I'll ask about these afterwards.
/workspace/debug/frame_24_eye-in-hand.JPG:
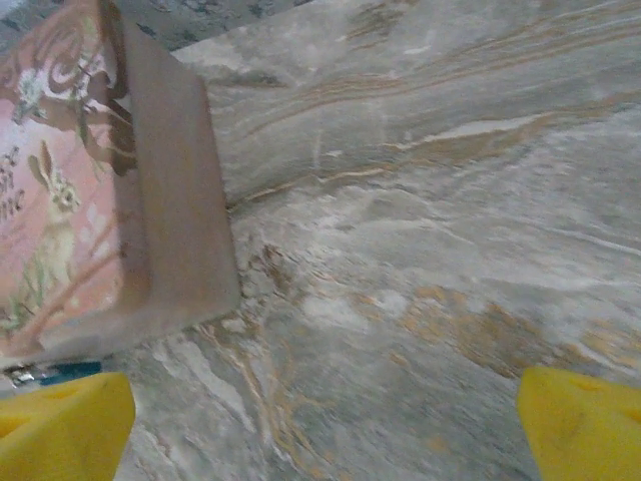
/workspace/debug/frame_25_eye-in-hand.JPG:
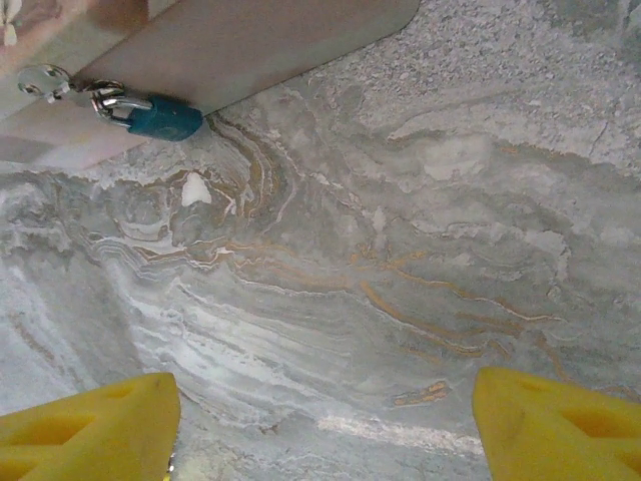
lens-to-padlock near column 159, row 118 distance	17.0 centimeters.
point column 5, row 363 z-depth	31.8 centimeters.
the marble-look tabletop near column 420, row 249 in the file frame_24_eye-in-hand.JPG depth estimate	19.3 centimeters.
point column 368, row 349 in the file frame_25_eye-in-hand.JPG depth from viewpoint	16.3 centimeters.
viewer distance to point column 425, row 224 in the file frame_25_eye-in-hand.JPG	15.0 centimeters.
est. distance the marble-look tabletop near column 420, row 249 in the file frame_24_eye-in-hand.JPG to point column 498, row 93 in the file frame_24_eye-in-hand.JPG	8.6 centimeters.
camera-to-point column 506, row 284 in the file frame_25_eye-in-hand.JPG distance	13.7 centimeters.
